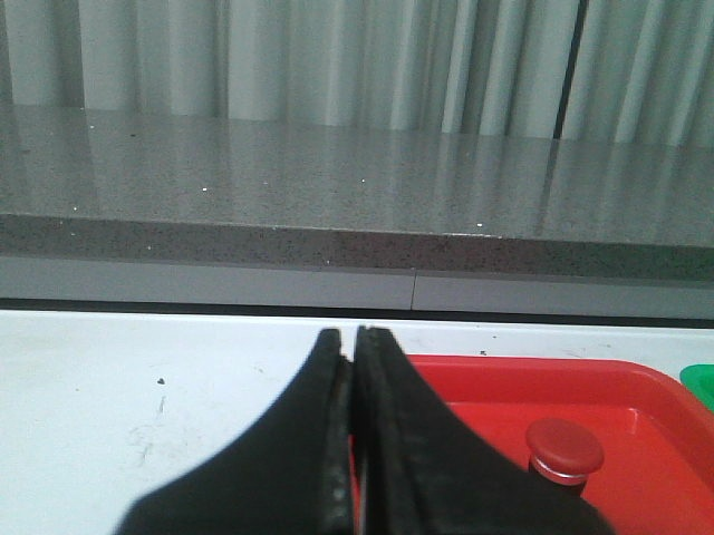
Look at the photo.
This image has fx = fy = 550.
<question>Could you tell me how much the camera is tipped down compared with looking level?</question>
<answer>23°</answer>
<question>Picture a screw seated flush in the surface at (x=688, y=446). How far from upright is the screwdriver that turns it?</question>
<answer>70°</answer>
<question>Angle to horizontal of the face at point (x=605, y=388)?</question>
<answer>71°</answer>
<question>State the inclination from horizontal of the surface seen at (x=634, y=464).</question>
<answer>1°</answer>
